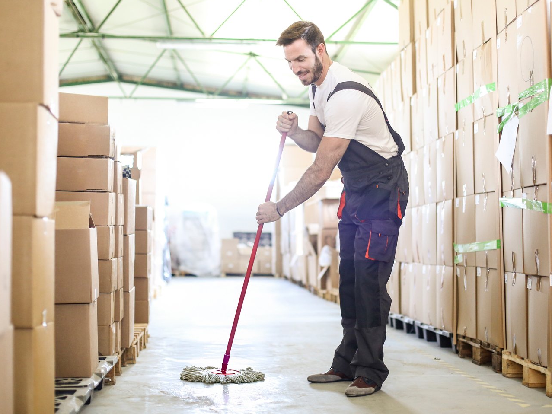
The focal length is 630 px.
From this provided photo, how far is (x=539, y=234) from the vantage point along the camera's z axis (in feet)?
10.6

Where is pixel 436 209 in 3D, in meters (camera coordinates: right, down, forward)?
(1.23, 0.02, 4.77)

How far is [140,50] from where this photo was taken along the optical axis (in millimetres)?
14895

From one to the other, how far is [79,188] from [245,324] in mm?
3161

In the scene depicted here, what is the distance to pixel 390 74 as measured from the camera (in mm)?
6115

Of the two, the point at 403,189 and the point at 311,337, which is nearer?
the point at 403,189

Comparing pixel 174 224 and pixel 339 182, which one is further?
pixel 174 224

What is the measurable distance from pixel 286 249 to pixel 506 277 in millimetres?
10439

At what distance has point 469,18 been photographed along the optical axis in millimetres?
4156

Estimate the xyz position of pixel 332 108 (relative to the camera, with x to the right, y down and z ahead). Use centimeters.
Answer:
(29, -50, 318)

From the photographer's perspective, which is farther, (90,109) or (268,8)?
(268,8)

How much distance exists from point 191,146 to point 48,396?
51.7 feet

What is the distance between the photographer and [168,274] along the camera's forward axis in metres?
12.6

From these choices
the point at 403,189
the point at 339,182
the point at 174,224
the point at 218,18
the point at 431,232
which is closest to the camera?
the point at 403,189

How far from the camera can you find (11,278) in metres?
1.89

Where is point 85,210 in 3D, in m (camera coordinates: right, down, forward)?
(-0.86, 0.02, 2.87)

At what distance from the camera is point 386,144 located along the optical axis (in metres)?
3.31

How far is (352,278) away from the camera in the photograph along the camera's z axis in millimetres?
3504

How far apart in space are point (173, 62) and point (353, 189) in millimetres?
12965

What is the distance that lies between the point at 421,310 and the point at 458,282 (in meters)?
0.75

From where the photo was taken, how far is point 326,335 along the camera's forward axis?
5435mm

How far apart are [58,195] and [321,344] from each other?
248 cm

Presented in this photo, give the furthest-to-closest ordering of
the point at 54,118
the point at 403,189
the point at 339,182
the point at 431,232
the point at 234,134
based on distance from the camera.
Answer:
the point at 234,134 > the point at 339,182 > the point at 431,232 > the point at 403,189 > the point at 54,118
